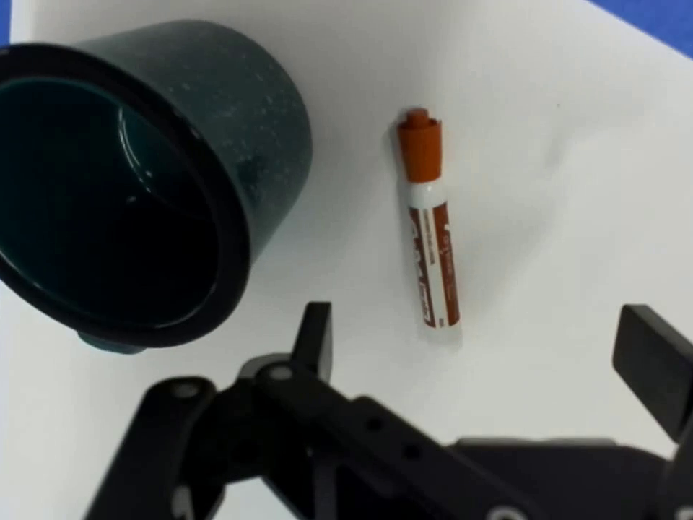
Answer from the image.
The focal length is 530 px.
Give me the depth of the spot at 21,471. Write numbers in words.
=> Forty-three centimetres
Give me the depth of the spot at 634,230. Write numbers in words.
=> Twenty-two centimetres
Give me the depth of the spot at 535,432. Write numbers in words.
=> Thirty centimetres
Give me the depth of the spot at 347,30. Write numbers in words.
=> Twenty-one centimetres
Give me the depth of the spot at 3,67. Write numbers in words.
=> Fifteen centimetres
